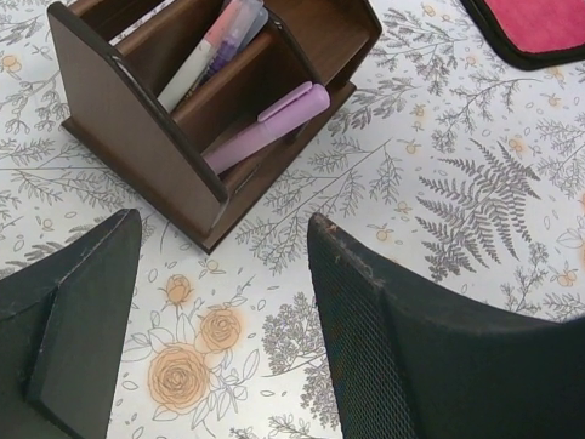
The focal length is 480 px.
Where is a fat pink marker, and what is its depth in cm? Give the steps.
Position in the image: (305, 102)
Opposite edges: (259, 115), (275, 140)
Span in the image = √((275 − 259)² + (140 − 115)²) = 30 px
Actual span ≈ 1.9 cm
Distance from the camera = focal length × actual span ÷ span in the image = 480 × 1.9 ÷ 30 = 30.4 cm
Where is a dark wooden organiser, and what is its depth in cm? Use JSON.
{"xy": [319, 35], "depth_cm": 33.2}
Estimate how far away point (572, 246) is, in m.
0.400
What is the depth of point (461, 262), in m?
0.376
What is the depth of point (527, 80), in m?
0.472
